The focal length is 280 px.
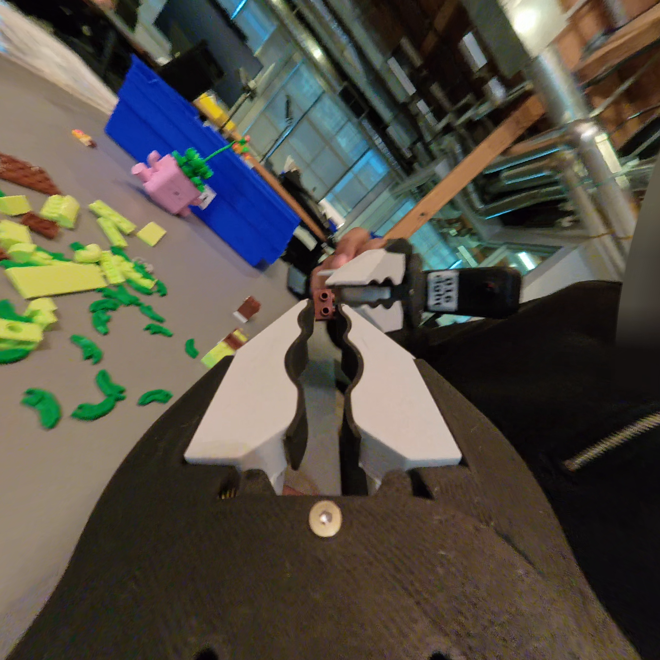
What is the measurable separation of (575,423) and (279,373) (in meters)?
0.25

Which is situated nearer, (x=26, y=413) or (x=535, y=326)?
(x=26, y=413)

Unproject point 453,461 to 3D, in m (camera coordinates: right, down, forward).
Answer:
(0.028, 0.030, 0.064)

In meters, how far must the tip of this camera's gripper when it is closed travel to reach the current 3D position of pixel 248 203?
0.34

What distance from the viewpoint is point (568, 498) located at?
0.19 meters

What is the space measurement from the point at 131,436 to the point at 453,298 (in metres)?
0.26

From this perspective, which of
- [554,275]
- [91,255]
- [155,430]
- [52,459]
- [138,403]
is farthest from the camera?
[554,275]

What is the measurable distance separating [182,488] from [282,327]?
6.3 centimetres

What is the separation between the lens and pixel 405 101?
4.02 metres

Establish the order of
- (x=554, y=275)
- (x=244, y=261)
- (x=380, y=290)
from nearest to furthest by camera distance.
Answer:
(x=380, y=290)
(x=244, y=261)
(x=554, y=275)

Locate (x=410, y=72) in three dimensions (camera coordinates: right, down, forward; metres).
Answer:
(1.097, -3.502, 3.769)

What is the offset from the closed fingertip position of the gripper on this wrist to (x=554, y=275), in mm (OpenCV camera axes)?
(2256, -530, 2632)

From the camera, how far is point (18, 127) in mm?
240

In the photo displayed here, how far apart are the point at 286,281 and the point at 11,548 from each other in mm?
521

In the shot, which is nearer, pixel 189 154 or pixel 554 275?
pixel 189 154

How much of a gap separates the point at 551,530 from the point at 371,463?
0.120 ft

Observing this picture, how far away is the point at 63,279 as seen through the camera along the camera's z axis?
0.16 metres

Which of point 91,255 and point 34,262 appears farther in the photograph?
point 91,255

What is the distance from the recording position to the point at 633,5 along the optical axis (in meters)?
1.98

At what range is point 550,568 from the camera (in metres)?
0.05

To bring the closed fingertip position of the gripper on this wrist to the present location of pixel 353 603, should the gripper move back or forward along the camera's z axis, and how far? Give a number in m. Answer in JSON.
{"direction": "back", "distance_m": 0.112}

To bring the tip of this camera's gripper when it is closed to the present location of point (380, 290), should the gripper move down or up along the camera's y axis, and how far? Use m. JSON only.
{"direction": "up", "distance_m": 0.021}

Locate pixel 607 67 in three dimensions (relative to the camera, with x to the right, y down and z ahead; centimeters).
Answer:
(204.1, -193.5, 203.9)

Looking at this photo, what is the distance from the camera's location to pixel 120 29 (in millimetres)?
1519

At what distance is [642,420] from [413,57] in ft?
16.14

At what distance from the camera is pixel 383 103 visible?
14.640 ft

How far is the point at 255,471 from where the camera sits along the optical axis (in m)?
0.06
